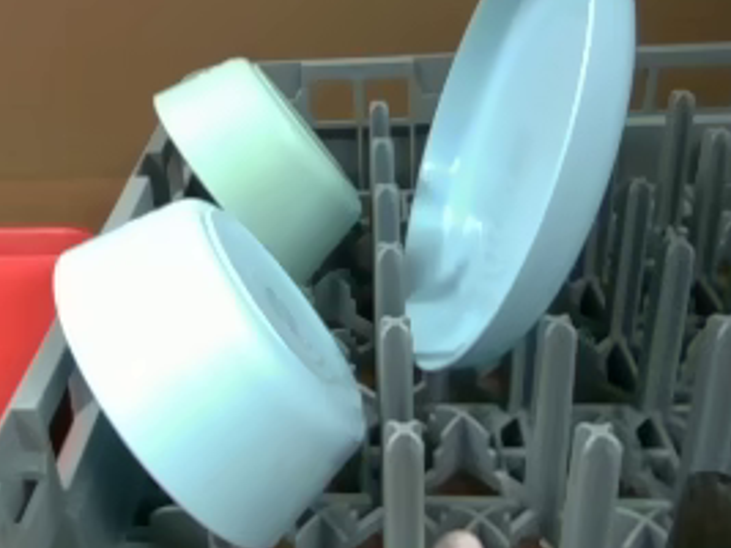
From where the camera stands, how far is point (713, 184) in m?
0.484

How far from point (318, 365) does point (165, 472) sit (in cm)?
5.8

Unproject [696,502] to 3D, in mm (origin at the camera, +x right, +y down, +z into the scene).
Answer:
(34, 23, 99)

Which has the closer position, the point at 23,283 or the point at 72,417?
the point at 72,417

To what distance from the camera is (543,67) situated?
38.3cm

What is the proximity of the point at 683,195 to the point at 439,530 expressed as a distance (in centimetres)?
27.6

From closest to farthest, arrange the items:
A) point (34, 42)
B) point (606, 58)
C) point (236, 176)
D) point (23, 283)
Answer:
point (606, 58) → point (236, 176) → point (23, 283) → point (34, 42)

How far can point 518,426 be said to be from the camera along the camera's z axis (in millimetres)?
378

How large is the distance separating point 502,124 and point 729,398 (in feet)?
0.517

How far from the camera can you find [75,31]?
22.75 inches

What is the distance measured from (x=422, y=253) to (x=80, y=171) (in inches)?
12.48

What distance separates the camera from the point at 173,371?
0.803ft

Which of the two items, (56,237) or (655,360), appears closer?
(655,360)

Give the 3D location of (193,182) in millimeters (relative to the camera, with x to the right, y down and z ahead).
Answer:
(-81, -43, 408)

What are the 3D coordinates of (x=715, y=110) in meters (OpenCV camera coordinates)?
(0.200, -0.096, 0.536)

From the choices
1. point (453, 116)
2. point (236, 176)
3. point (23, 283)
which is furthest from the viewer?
point (23, 283)

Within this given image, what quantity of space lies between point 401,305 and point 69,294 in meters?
0.180

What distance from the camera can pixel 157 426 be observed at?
0.243 m

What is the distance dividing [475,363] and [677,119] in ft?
0.785

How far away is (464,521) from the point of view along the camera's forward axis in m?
0.316

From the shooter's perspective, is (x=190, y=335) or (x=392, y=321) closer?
(x=190, y=335)

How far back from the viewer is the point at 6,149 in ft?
2.031

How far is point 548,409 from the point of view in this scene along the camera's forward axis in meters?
0.324
